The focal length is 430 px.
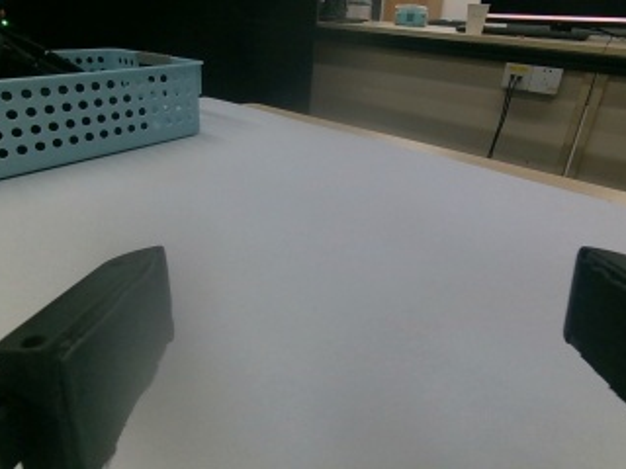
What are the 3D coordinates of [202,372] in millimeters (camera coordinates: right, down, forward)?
(-51, 64, 200)

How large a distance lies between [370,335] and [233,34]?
3.674 feet

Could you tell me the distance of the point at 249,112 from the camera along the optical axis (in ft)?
2.027

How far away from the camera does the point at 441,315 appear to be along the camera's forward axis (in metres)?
0.237

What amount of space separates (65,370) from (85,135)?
0.426 metres

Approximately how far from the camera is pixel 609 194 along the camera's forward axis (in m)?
0.445

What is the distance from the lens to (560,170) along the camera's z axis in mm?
1364

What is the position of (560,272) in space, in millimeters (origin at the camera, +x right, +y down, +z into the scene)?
(164, 25, 274)

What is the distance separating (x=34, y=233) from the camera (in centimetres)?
30.9

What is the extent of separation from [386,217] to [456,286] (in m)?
0.096

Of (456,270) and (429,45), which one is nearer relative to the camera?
(456,270)

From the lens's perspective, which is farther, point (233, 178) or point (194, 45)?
point (194, 45)

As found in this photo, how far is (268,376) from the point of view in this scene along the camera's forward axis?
0.198m

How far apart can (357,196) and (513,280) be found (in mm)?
154

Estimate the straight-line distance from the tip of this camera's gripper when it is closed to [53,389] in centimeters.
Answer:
7.4

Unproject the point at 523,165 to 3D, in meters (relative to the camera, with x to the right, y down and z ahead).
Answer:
(0.722, -0.239, 1.425)

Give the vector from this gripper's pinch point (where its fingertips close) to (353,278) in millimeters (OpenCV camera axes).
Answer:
(12, 21, 155)

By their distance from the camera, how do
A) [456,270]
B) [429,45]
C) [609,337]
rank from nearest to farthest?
[609,337] → [456,270] → [429,45]

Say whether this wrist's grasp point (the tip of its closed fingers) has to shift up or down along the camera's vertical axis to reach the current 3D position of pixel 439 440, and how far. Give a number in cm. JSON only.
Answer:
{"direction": "down", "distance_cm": 7.7}

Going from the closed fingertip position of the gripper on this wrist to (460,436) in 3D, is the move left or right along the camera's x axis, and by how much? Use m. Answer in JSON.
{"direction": "right", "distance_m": 0.047}

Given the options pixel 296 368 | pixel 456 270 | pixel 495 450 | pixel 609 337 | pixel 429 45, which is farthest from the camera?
pixel 429 45

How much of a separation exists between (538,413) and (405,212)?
0.196 m

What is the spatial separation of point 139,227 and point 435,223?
224 millimetres

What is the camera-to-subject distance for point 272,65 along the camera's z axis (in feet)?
4.217

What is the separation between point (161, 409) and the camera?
182mm

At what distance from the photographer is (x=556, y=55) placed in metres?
1.214

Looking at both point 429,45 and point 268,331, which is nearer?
point 268,331
